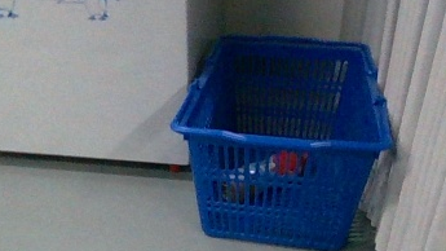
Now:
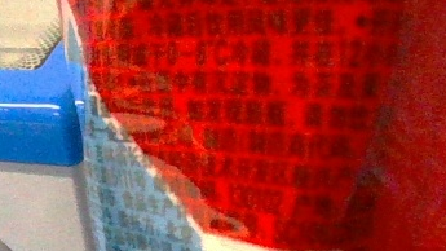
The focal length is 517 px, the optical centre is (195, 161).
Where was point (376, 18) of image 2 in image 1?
out of view
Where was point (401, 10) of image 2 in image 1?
out of view
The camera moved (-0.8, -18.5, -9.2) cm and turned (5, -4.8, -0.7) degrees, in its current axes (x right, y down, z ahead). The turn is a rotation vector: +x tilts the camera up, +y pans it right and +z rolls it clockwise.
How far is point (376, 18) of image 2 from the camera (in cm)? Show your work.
Match in image 1: out of view, so can't triangulate
Estimated depth ~ 5.3 cm
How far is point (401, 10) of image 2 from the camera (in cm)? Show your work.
Match in image 1: out of view, so can't triangulate
Estimated depth ~ 5.3 cm
